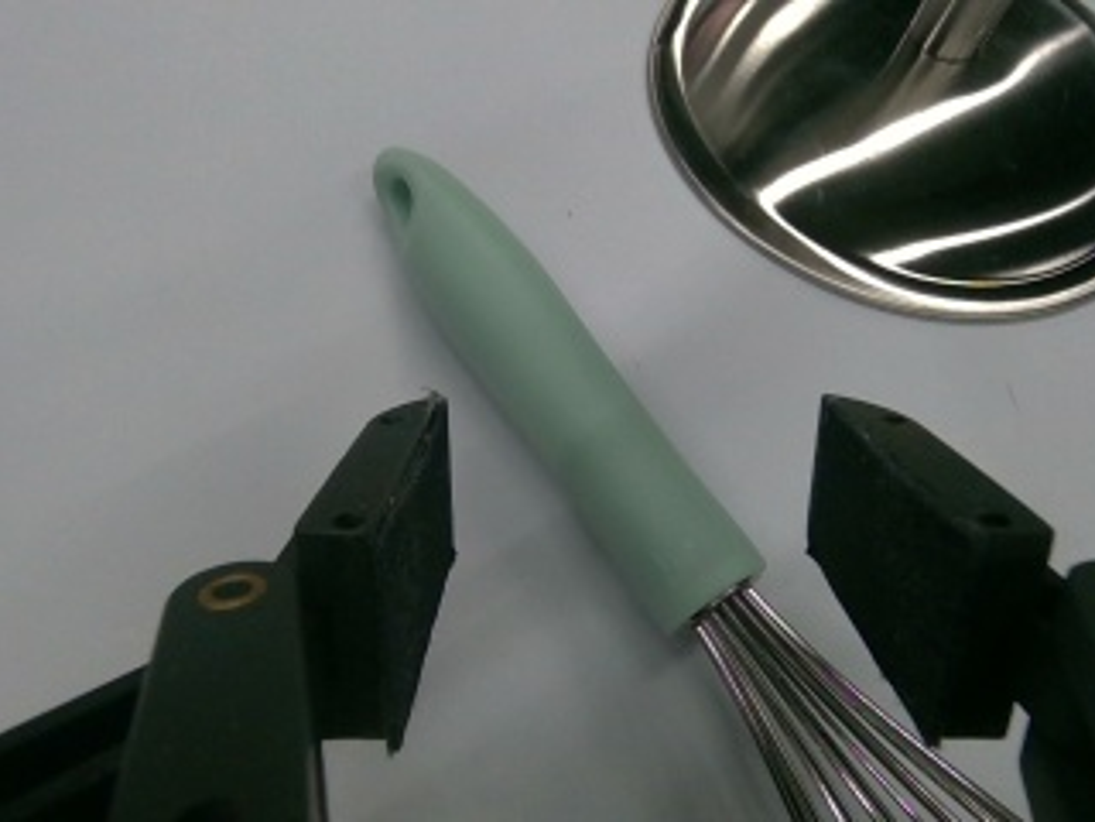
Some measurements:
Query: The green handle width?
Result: Roughly 2.3 cm.
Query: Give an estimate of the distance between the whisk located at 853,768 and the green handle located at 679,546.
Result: Roughly 4.3 cm.
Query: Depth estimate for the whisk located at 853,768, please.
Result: Roughly 9.9 cm.
